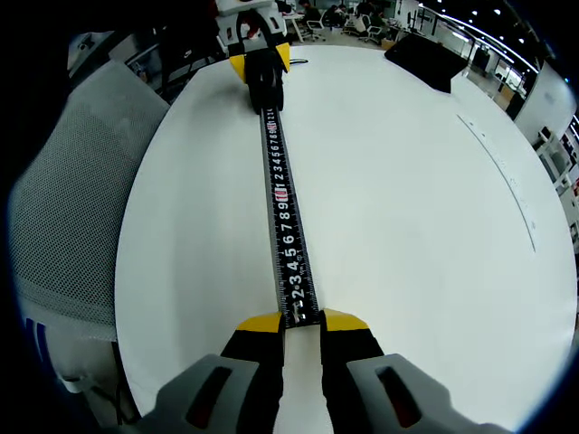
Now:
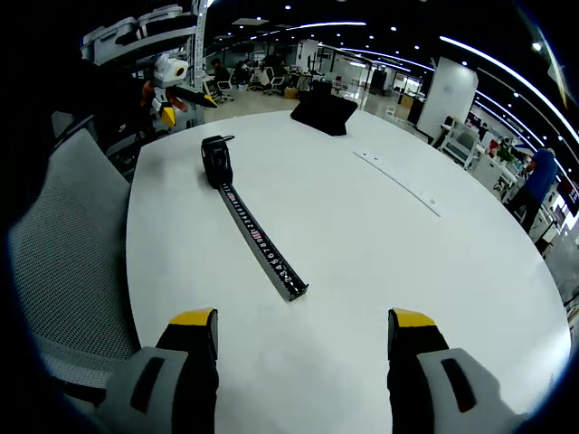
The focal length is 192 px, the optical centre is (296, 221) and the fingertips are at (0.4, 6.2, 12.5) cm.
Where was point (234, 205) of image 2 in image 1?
[270, 140]
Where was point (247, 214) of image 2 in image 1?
[283, 157]
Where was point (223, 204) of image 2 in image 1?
[259, 137]
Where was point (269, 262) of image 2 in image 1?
[278, 240]
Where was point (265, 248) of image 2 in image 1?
[286, 222]
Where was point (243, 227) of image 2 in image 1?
[268, 176]
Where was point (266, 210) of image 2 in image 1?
[318, 155]
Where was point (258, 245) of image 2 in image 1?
[276, 213]
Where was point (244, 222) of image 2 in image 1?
[272, 169]
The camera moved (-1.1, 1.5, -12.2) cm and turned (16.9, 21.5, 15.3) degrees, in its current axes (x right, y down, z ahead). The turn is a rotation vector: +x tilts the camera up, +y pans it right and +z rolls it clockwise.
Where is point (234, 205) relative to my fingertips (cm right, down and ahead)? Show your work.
Match in image 1: (270, 140)
Lens distortion: small
With the camera's turn undone = (270, 140) rotated by (-16.9, -21.5, -15.3) degrees = (179, 214)
Disparity in x = 179 - 234 = -55 px
Pixels from centre = 179 - 296 = -117 px
Depth = (focal length * move right - pixels from centre * move ahead) / disparity = (192 * (-1.1) - (-117) * (-12.2)) / (-55) = (-211.2 - 1427.4) / (-55) = -1638.6 / (-55) = 29.8 cm
Right of the camera ~ -9.9 cm
Down from the camera ~ -2.6 cm
From the fingertips = (right, down, depth) - fingertips = (-9.9, -2.6, 29.8) - (0.4, 6.2, 12.5) = (-10.3, -8.8, 17.3) cm
Is that point where the fingertips would close? no
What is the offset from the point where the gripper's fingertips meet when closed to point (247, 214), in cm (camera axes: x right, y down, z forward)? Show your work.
Match in image 1: (283, 157)
Lens distortion: small
With the camera's turn undone = (283, 157) rotated by (-16.9, -21.5, -15.3) degrees = (198, 228)
Disparity in x = 198 - 247 = -49 px
Pixels from centre = 198 - 296 = -98 px
Depth = (focal length * move right - pixels from centre * move ahead) / disparity = (192 * (-1.1) - (-98) * (-12.2)) / (-49) = (-211.2 - 1195.6) / (-49) = -1406.8 / (-49) = 28.7 cm
Right of the camera ~ -7.5 cm
Down from the camera ~ -1.0 cm
From the fingertips = (right, down, depth) - fingertips = (-7.5, -1.0, 28.7) - (0.4, 6.2, 12.5) = (-7.9, -7.2, 16.2) cm
Is that point where the fingertips would close? no
